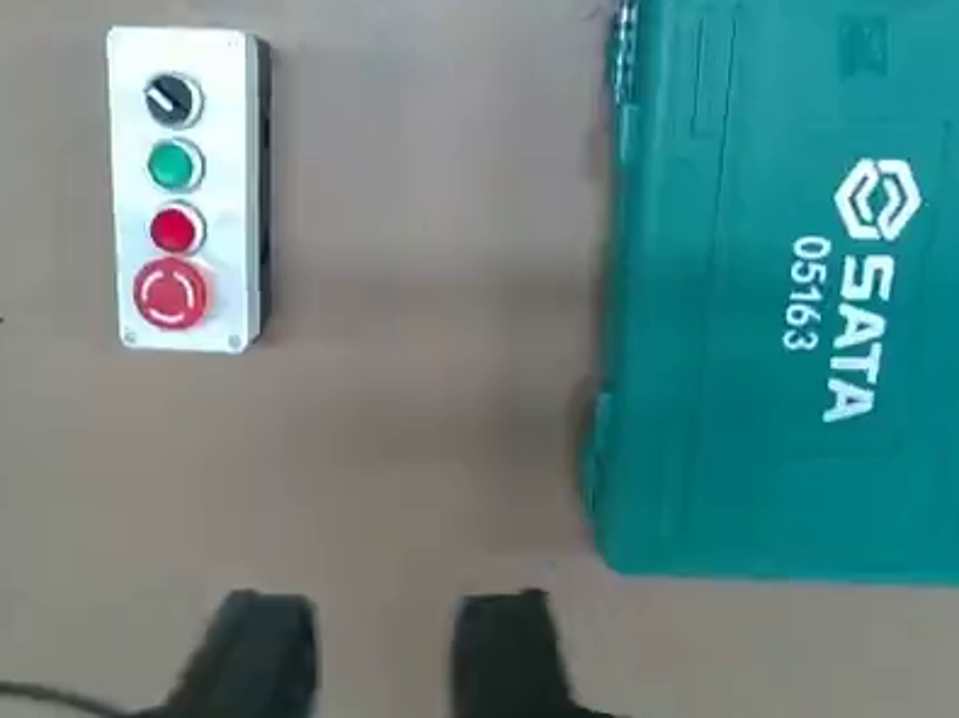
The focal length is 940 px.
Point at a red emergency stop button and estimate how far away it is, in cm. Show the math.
Location: (166, 287)
Opposite edges: (134, 293), (207, 293)
Size in pixels = 207 − 134 = 73 px
Real size ≈ 3.7 cm
Depth = focal length × real size / size in pixels = 940 × 3.7 / 73 = 47.6 cm
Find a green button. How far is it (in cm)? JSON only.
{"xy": [173, 161], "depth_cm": 48.3}
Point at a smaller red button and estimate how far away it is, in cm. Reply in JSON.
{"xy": [178, 226], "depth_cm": 49.1}
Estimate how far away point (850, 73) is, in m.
0.466
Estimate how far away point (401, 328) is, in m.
0.580
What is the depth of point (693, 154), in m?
0.480
